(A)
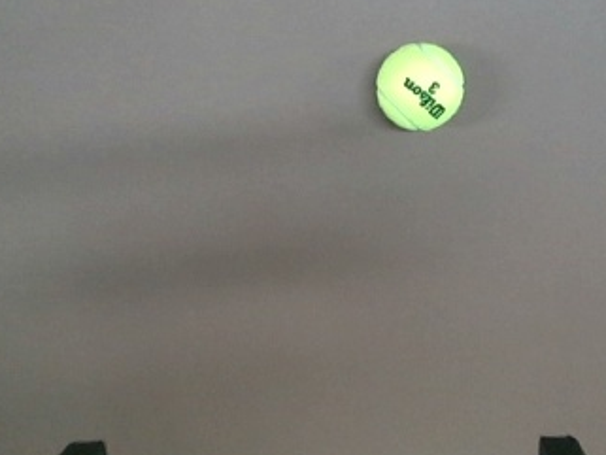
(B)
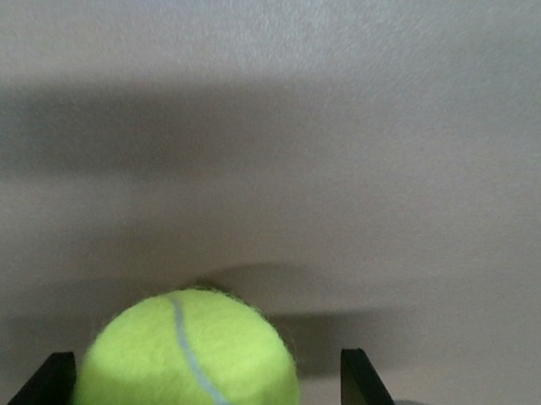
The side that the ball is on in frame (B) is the left.
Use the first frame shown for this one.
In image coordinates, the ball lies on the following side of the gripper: right.
